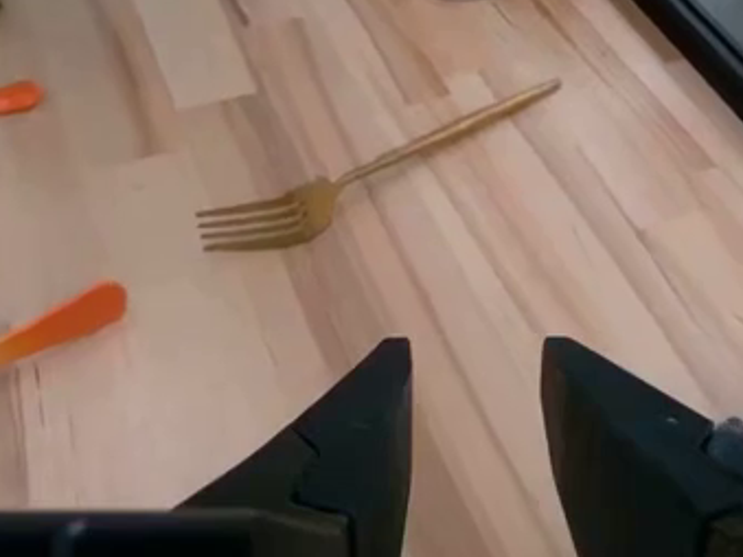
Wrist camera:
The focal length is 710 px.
Check the distance from my fingertips to the gold fork. Measure in cm.
Answer:
about 21.3 centimeters
Seen from my wrist camera, is the slim utensil at pixel (14, 97) above or below my line, and how far, in cm?
Answer:
up by 0.2 centimeters
side-to-side offset of the slim utensil at pixel (14, 97) from fingertips
Measure in cm.
Answer:
left by 20.2 centimeters
